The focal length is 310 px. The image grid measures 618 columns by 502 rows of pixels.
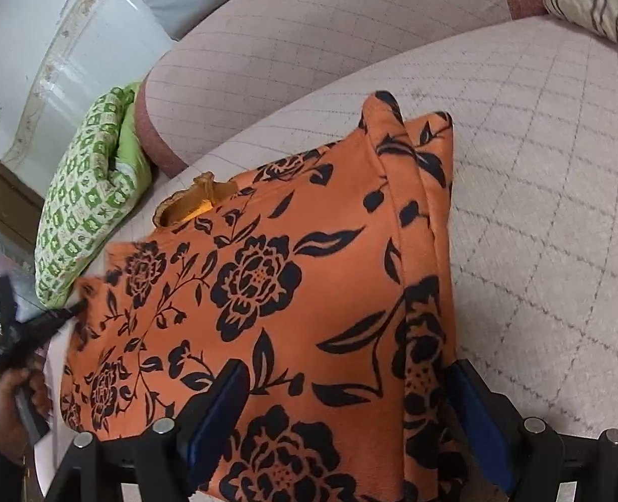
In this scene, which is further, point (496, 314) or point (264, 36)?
point (264, 36)

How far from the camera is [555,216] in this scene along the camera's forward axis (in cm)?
12.0

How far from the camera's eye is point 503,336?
0.362 ft

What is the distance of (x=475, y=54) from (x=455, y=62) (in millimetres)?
28

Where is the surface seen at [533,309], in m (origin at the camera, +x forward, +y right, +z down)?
(0.107, 0.097, 0.024)

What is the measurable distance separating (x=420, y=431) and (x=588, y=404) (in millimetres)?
72

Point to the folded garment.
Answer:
(289,285)

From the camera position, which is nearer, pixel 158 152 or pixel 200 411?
pixel 200 411

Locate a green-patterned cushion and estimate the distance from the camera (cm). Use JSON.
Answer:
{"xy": [83, 204], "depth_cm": 46.9}

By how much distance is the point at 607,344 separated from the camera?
77 millimetres

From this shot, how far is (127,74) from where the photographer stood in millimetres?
743

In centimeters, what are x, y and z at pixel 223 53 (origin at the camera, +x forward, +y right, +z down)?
(44.4, -15.6, -34.2)

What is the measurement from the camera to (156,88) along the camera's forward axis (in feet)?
1.502

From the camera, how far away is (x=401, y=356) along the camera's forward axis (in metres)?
0.107

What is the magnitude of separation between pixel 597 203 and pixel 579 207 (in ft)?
0.039

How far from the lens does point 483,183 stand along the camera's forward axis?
0.157 meters

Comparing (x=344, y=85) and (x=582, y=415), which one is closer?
(x=582, y=415)

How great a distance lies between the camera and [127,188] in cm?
51.0

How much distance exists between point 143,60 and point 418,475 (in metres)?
1.059
